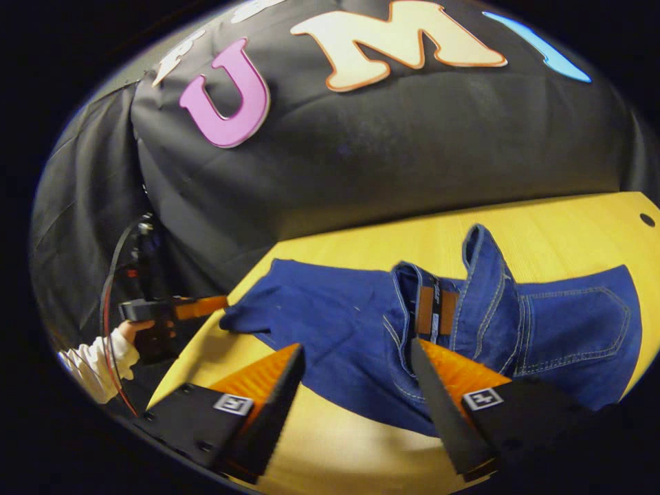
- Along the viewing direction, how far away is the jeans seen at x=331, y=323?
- 285 mm
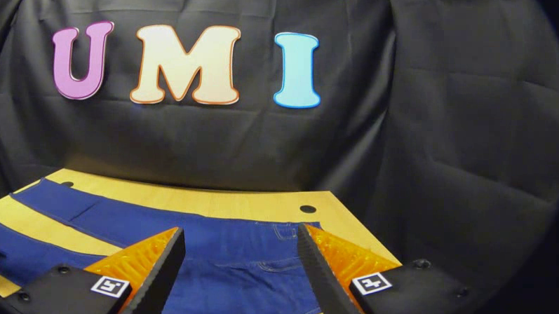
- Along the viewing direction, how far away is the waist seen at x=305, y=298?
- 341 mm
